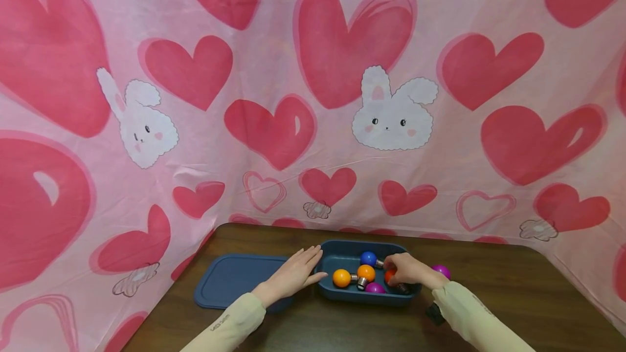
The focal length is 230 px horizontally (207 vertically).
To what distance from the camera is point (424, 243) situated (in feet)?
2.299

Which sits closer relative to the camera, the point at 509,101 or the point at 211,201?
the point at 509,101

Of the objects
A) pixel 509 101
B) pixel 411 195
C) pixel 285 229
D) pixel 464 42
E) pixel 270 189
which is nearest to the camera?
pixel 464 42

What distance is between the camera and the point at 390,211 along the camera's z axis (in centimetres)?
65.3

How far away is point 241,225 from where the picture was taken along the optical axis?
821mm

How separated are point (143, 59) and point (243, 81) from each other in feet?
0.626

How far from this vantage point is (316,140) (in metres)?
0.563

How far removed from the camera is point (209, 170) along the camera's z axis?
1.976 ft

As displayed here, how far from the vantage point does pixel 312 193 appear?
66.9cm

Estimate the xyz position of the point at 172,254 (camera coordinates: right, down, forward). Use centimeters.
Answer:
(-32.8, 20.5, 52.8)

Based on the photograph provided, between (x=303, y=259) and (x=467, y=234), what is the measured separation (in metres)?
0.510

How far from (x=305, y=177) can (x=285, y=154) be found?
0.314 ft

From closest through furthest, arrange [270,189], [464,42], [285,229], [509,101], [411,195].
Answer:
1. [464,42]
2. [509,101]
3. [411,195]
4. [270,189]
5. [285,229]

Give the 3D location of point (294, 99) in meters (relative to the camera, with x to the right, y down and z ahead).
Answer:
(-0.045, -0.195, 0.524)

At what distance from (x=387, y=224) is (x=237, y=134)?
1.695 feet

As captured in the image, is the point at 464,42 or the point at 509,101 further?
the point at 509,101

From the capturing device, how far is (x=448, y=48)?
422mm

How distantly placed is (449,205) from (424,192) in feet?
0.302

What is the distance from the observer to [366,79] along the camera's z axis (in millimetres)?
480

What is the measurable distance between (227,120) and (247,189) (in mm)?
255

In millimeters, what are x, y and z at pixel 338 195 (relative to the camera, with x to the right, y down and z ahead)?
(71, 67, 661)

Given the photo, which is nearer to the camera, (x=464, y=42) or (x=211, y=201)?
(x=464, y=42)

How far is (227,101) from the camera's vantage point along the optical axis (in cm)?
50.7
